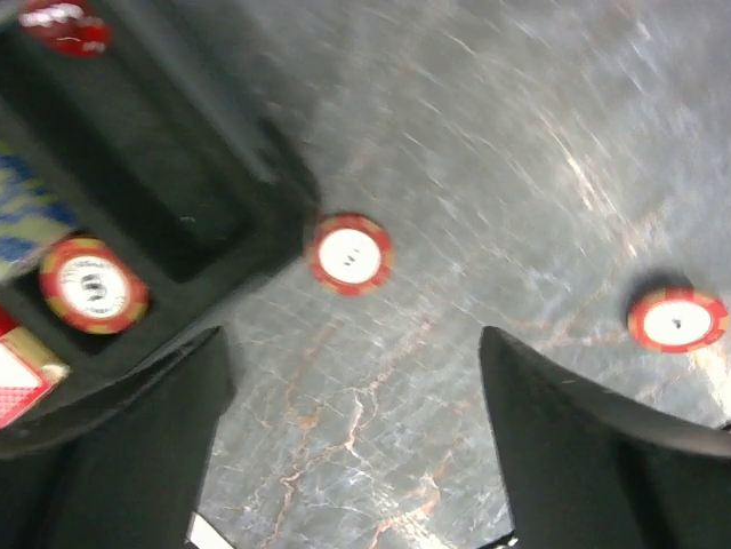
The camera depth at the red-white poker chip seen at (680, 319) is 0.234 metres.
The lateral offset of the red-white poker chip seen at (680, 319) from the gripper fingertips is 0.155 metres to the right.
